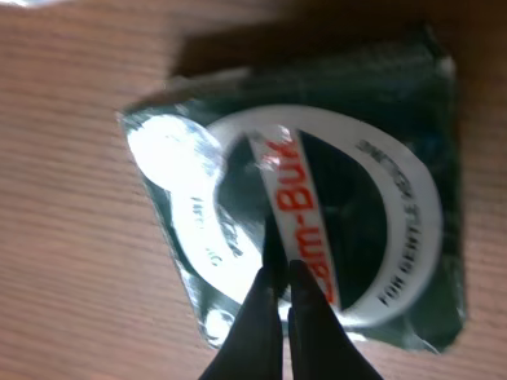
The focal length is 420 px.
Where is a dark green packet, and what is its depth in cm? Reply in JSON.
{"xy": [304, 147], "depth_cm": 7.6}
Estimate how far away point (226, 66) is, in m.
0.10
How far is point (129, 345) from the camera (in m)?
0.14
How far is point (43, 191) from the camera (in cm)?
12.4
